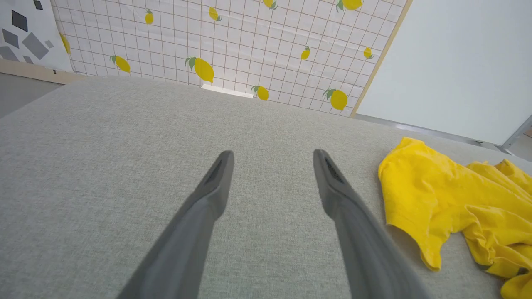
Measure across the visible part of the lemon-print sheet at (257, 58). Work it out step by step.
Real size ≈ 124.2 cm
Edge pixels: (71, 58), (379, 58)
Size in pixels = 379 - 71 = 308 px
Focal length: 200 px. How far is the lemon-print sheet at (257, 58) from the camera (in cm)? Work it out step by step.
Depth = focal length * real size / size in pixels = 200 * 124.2 / 308 = 80.6 cm
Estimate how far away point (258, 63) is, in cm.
79.6
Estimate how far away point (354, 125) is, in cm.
36.9
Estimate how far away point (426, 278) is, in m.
0.160
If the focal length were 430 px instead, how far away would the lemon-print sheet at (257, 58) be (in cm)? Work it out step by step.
Depth = focal length * real size / size in pixels = 430 * 124.2 / 308 = 173.4 cm
